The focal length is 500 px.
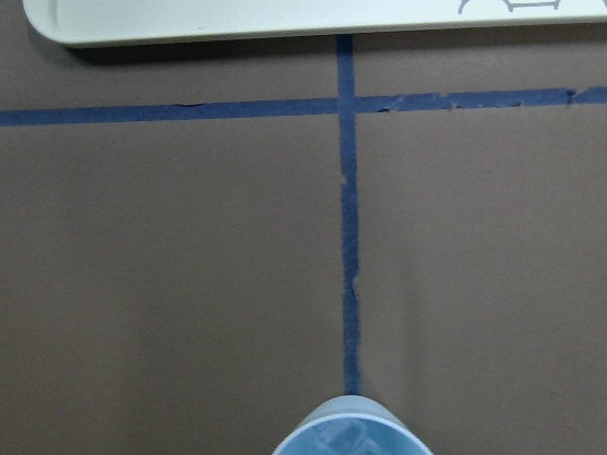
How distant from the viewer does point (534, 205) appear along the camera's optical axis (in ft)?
0.920

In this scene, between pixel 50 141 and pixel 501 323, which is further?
pixel 50 141

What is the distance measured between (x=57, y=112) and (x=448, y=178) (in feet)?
0.784

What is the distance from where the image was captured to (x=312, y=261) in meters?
0.289

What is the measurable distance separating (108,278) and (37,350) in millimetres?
60

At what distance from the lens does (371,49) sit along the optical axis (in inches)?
11.78

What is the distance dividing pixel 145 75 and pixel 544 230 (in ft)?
0.821

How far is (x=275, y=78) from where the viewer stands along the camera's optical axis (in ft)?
0.994

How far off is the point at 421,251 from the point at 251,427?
0.138 meters

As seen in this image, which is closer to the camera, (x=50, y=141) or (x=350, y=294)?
(x=350, y=294)

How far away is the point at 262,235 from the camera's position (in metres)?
0.293

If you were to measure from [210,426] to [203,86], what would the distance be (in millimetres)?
198

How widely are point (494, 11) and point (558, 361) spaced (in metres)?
0.202

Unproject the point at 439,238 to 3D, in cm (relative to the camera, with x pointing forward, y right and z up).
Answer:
(28.3, 7.7, -0.6)

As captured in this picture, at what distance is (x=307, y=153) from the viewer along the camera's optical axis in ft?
0.972

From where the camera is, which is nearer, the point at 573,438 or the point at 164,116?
the point at 573,438

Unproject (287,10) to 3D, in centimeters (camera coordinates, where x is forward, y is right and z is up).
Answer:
(30.5, -0.9, 13.0)

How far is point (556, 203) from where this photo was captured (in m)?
0.279

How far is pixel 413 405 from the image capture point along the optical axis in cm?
27.5

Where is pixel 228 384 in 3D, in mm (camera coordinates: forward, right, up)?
(286, -42, -89)

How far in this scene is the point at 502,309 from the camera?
27.6 centimetres
